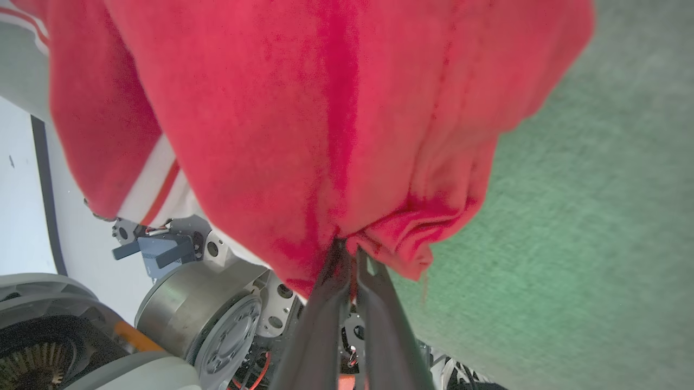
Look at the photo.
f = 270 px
What is the distance between pixel (642, 104) and pixel (524, 313), measured point to point (meters)? Roughly is fine. Tell me briefly. -> Straight line: 0.08 m.
So how far away from us is pixel (642, 104) in this picture (meters)? Roughly is fine. Tell me briefly. -> The depth is 0.06 m.
Depth to pixel (502, 359), please. Report lengths in meters. Roughly is fine. Tell me briefly. -> Somewhere near 0.11 m.
How far away from the viewer does pixel (492, 272) sit (meters)? Roughly is fine. Tell me briefly. -> Somewhere near 0.10 m.
Let me know the depth of pixel (447, 261). Report lengths in meters. Roughly is fine. Tell me briefly. -> 0.10 m.
